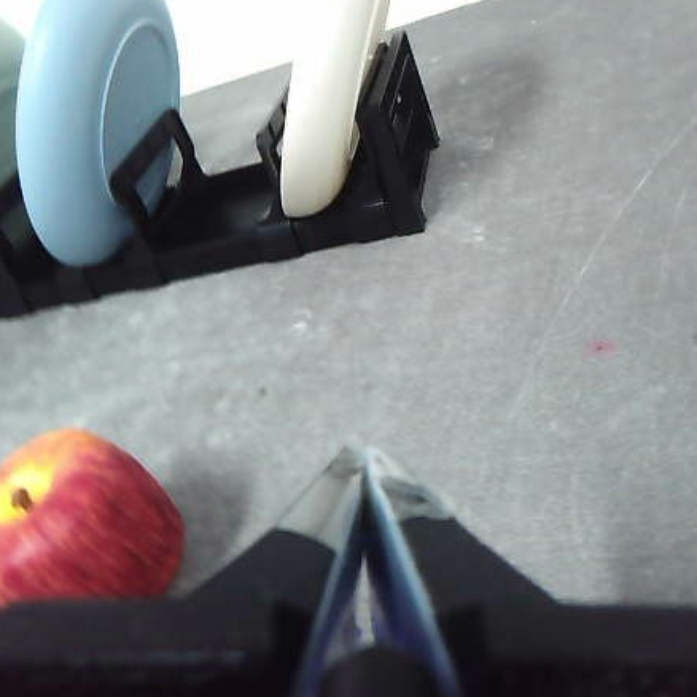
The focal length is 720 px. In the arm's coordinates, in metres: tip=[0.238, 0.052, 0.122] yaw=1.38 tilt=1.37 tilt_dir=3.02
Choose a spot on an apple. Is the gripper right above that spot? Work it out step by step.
Apple: pixel (72, 521)
Going straight down, the gripper lands: below the image
Error right in the image ≈ -0.118 m
Error up in the image ≈ 0.064 m
Image right, in the arm's axes = (cos(yaw), sin(yaw)) = (cos(1.38), sin(1.38)) = (0.190, 0.982)
Image up, in the arm's axes = (-sin(yaw), cos(yaw)) = (-0.982, 0.190)
Move = error right × image right + error up × image up = -0.118 × (0.190, 0.982) + 0.064 × (-0.982, 0.190) = (-0.085, -0.104) m
Goal = tip + move = (0.238, 0.052) + (-0.085, -0.104) = (0.153, -0.052) m
Length of the move = √((-0.085)² + (-0.104)²) = 0.134 m
Lined up (within 0.02 m)? 0.134 ≥ 0.02, so no
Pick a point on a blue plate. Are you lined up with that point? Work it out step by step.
Blue plate: pixel (101, 67)
Going straight down, the gripper lands: below the image
Error right in the image ≈ -0.139 m
Error up in the image ≈ 0.310 m
Image right, in the arm's axes = (cos(yaw), sin(yaw)) = (cos(1.38), sin(1.38)) = (0.190, 0.982)
Image up, in the arm's axes = (-sin(yaw), cos(yaw)) = (-0.982, 0.190)
Move = error right × image right + error up × image up = -0.139 × (0.190, 0.982) + 0.310 × (-0.982, 0.190) = (-0.331, -0.078) m
Goal = tip + move = (0.238, 0.052) + (-0.331, -0.078) = (-0.093, -0.026) m
Length of the move = √((-0.331)² + (-0.078)²) = 0.340 m
Lined up (within 0.02 m)? 0.340 ≥ 0.02, so no
